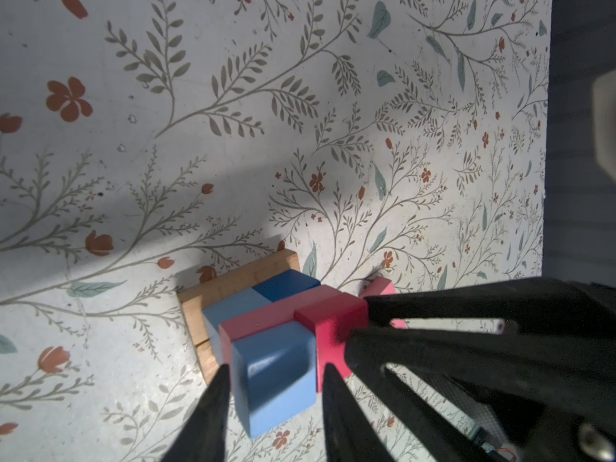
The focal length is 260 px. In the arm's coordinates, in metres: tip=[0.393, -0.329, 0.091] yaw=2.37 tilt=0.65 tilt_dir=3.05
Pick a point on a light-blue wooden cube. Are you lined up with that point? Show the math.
Light-blue wooden cube: pixel (277, 384)
Going straight down, the gripper lands at: (273, 381)
Error right in the image: about 0.001 m
Error up in the image: about -0.001 m
Image right, in the arm's axes = (cos(yaw), sin(yaw)) = (cos(2.37), sin(2.37)) = (-0.717, 0.697)
Image up, in the arm's axes = (-sin(yaw), cos(yaw)) = (-0.697, -0.717)
Move = error right * image right + error up * image up = 0.001 * (-0.717, 0.697) + (-0.001) * (-0.697, -0.717) = (0.000, 0.001) m
New position = tip + move = (0.393, -0.329) + (0.000, 0.001) = (0.393, -0.328) m
Length of the move = sqrt(0.000^2 + 0.001^2) = 0.001 m
Lined up (within 0.02 m)? 0.001 < 0.02, so yes
